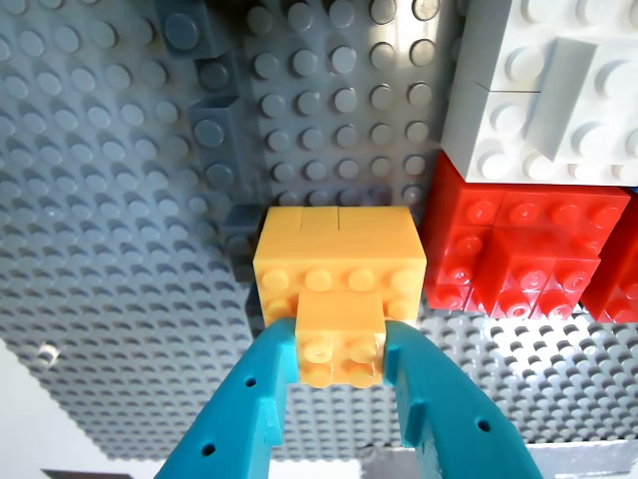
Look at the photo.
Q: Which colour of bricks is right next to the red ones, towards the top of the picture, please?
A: The white bricks.
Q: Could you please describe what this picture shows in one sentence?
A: A gripper with two teal fingers is at a small orange brick above a wider orange block, with white, red and dark grey bricks nearby on a grey studded baseplate.
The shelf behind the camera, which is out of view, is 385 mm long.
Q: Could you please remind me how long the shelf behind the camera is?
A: The shelf is 385 mm long.
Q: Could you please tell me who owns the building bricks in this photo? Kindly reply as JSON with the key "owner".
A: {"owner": "cannot tell from the photo"}
Q: What's the camera depth reading for the shiny red brick located at (517,262)? Round it.
A: 0.06 meters.
Q: From where this photo was taken, how far away is the wider orange block located at (339,262)? Round it.
A: 0.07 meters.
Q: Estimate depth: pixel (85,54). Round it.
A: 0.07 meters.
